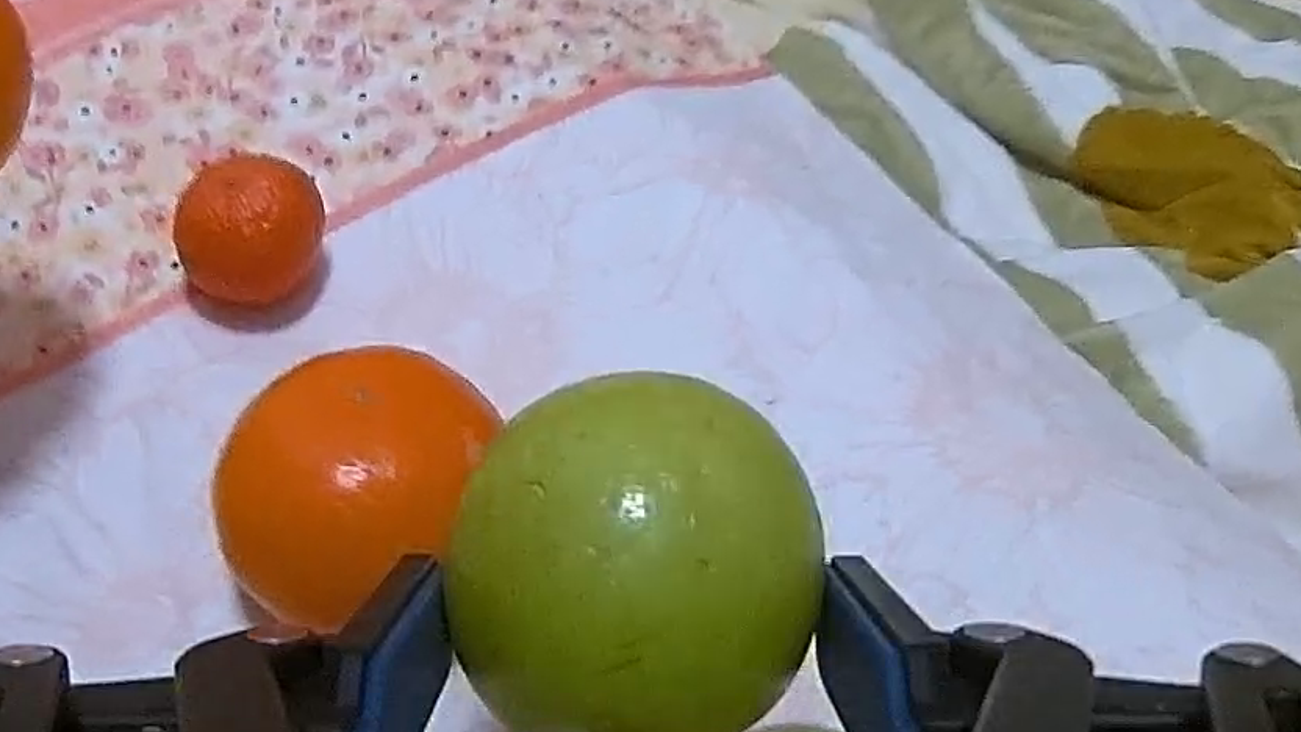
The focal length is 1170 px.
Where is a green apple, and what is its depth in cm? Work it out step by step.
Pixel: (640, 545)
Edge pixels: (447, 547), (821, 581)
Size in pixels = sqrt((821 - 447)^2 + (581 - 547)^2) = 376 px
Real size ≈ 4.3 cm
Distance = focal length * real size / size in pixels = 1170 * 4.3 / 376 = 13.4 cm
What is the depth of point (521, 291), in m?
0.284
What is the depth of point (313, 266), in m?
0.281
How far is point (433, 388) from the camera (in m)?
0.213
